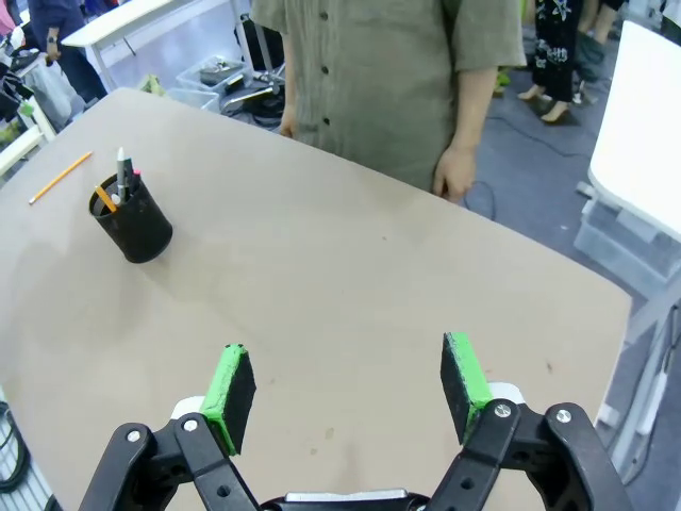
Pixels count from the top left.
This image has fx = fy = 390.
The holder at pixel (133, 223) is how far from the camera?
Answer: Roughly 427 mm from the viewpoint.
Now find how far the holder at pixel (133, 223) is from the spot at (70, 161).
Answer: 441 mm or so.
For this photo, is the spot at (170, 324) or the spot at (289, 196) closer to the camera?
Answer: The spot at (170, 324), I think.
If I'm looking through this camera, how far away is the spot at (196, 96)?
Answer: Close to 2225 mm.
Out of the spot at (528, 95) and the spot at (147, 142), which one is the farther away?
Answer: The spot at (528, 95), by depth.
